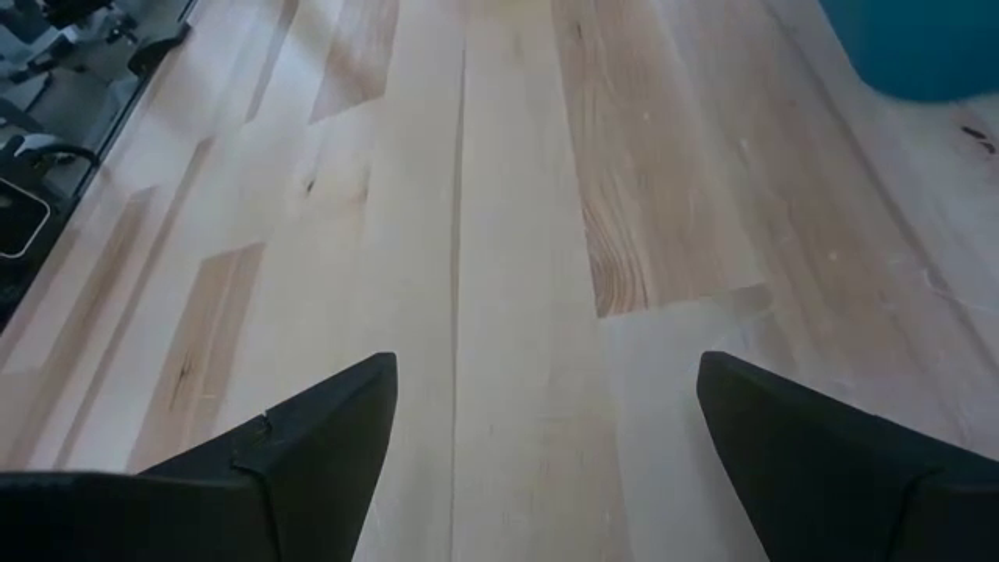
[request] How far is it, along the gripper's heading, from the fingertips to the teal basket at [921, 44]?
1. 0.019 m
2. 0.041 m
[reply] 2. 0.041 m
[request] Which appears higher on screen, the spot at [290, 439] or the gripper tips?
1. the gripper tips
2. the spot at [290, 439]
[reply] 1. the gripper tips
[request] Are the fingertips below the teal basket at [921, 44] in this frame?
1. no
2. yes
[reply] 2. yes
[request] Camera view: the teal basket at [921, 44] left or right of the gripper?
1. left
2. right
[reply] 2. right
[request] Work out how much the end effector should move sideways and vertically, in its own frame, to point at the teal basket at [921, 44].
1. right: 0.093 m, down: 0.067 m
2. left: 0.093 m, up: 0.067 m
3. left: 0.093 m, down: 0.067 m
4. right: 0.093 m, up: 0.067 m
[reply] 4. right: 0.093 m, up: 0.067 m
